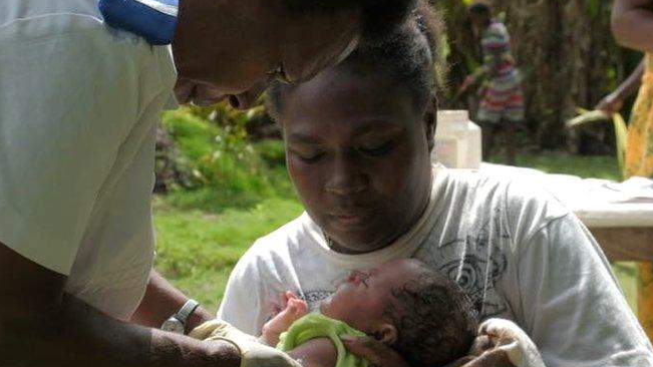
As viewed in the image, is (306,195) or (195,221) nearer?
(306,195)

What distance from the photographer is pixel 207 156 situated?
10298mm

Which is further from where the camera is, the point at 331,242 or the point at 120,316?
the point at 331,242

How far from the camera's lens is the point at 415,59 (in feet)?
9.16

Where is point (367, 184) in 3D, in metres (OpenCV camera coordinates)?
(0.08, 0.00, 2.70)

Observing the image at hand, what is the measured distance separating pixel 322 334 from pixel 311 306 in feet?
0.57

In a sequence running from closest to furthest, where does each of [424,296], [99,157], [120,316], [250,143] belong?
[99,157] < [120,316] < [424,296] < [250,143]

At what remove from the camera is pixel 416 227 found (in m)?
2.72

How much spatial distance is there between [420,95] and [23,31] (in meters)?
1.25

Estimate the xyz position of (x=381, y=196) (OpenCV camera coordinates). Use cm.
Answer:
(10, 2, 270)

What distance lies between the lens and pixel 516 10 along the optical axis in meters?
13.3

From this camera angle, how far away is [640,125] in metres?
4.98

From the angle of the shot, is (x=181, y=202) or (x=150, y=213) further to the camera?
(x=181, y=202)

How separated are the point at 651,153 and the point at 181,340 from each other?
3.27 m

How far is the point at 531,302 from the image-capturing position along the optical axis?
8.50 feet

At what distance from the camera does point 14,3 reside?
1690 mm

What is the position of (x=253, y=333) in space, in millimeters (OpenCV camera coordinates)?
(-139, 285, 2746)

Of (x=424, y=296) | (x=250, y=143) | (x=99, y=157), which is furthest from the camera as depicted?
(x=250, y=143)

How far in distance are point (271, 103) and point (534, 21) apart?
10618 mm

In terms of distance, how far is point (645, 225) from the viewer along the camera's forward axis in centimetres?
397

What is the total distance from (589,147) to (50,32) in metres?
11.9

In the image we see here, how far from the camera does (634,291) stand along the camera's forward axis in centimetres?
762

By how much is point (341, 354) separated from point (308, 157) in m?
0.44
